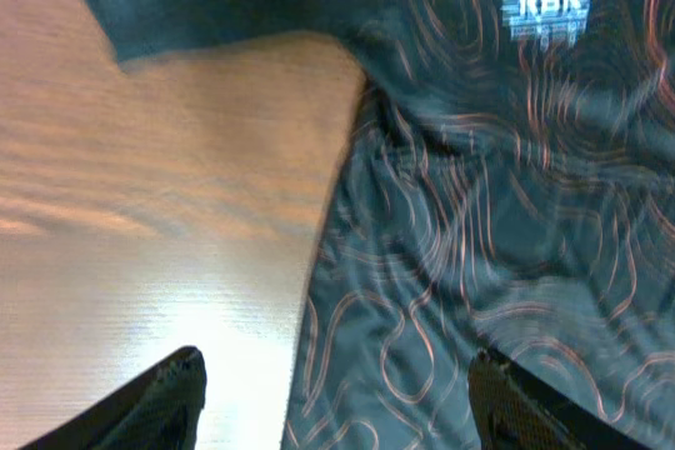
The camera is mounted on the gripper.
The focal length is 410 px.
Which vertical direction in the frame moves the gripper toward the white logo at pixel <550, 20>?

up

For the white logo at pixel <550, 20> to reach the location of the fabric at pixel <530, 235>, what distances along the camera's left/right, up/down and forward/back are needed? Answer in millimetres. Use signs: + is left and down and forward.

9, 151, 12

